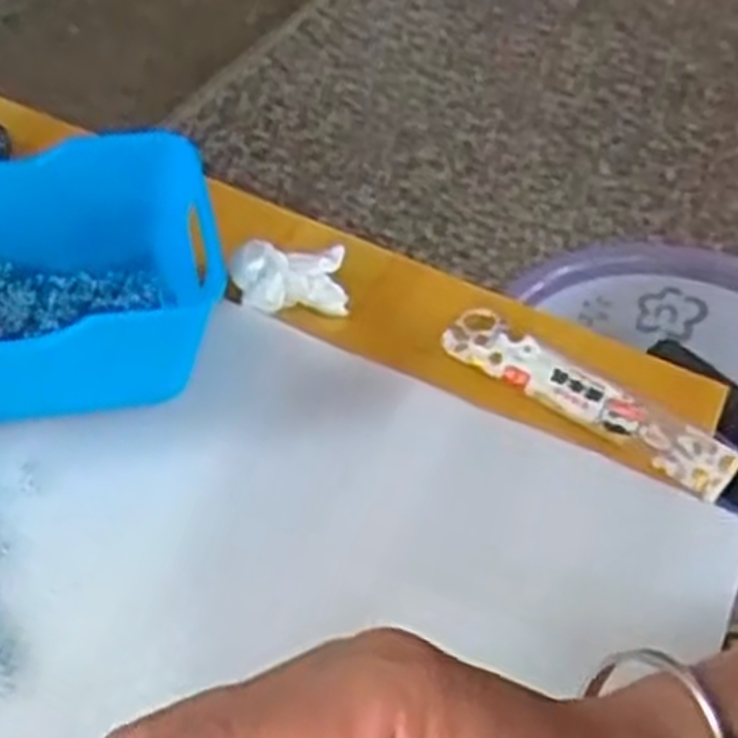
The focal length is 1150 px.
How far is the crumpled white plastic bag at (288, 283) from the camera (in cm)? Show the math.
Edges: (231, 282), (342, 286)
Real size ≈ 5.0 cm
Apparent size = √((342 - 231)² + (286 - 282)²) = 111 px
Distance from the camera = focal length · real size / apparent size = 1150 · 5.0 / 111 = 51.8 cm
